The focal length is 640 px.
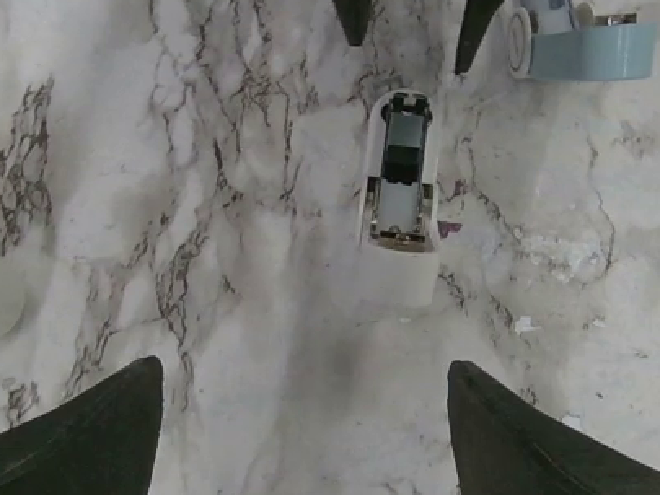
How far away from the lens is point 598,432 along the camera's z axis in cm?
22.4

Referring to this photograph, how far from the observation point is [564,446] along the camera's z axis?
0.091 m

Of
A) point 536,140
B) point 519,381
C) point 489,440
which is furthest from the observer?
point 536,140

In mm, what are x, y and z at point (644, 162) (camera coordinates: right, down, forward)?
(123, -33, 251)

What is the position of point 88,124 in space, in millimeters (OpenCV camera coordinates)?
(-96, -49, 259)

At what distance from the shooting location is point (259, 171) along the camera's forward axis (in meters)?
0.253

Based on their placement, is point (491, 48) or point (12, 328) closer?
point (12, 328)

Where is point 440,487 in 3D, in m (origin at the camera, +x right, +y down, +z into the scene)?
(0.039, 0.085, 0.220)

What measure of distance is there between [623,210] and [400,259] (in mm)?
122

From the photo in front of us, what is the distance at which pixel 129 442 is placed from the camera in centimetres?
11.9

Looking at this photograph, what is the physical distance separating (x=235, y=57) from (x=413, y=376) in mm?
146

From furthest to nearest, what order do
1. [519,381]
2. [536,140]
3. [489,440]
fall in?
1. [536,140]
2. [519,381]
3. [489,440]

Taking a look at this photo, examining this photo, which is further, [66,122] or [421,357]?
[66,122]

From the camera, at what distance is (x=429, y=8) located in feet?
0.887

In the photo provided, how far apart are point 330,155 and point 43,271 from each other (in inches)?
4.68

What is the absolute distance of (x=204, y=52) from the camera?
267 millimetres

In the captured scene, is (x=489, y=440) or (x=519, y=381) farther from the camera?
(x=519, y=381)

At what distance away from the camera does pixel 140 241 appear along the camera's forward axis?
0.246 meters

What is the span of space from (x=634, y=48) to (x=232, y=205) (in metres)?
0.146

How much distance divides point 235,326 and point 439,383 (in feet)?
0.255

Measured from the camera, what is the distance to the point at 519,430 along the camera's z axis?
0.322 ft

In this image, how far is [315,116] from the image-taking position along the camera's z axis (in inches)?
10.17

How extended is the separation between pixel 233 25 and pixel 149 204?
8.3 cm
